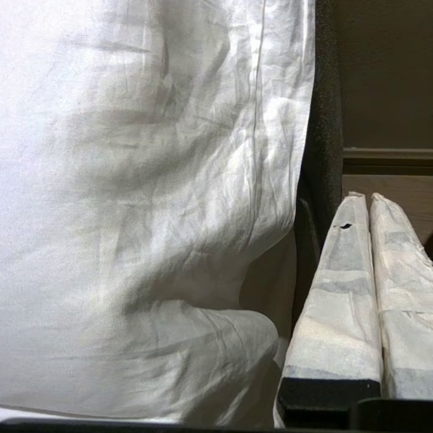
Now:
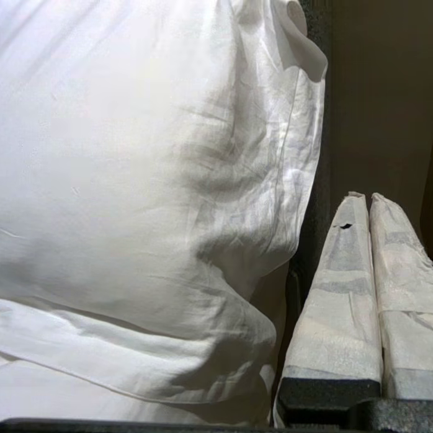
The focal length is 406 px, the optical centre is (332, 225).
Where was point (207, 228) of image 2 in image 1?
[139, 257]
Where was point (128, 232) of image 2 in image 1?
[0, 299]
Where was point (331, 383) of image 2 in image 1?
on the gripper
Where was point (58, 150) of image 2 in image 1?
out of view
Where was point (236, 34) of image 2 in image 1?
out of view
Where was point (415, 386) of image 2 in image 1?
on the gripper
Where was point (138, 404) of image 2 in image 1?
out of view
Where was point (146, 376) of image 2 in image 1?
out of view
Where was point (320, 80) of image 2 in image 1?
out of view
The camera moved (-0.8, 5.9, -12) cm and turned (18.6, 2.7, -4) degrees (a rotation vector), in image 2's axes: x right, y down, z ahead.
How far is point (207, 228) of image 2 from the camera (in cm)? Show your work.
Same point in image 1: (139, 257)
Lens distortion: small
Without the rotation = (139, 257) rotated by (-18.6, -2.7, 4) degrees = (92, 384)
Shift in y = 384 − 228 = 156 px
Pixels from centre = 384 − 225 = 159 px
Depth = (focal length × move down − pixels from centre × move ahead) / shift = (406 × 5.9 − 159 × (-12)) / 156 = (2395.4 − (-1908)) / 156 = 4303.4 / 156 = 27.6 cm
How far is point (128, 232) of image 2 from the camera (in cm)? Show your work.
Same point in image 1: (0, 299)
Lens distortion: too large to triangulate
Depth ≈ 24.7 cm
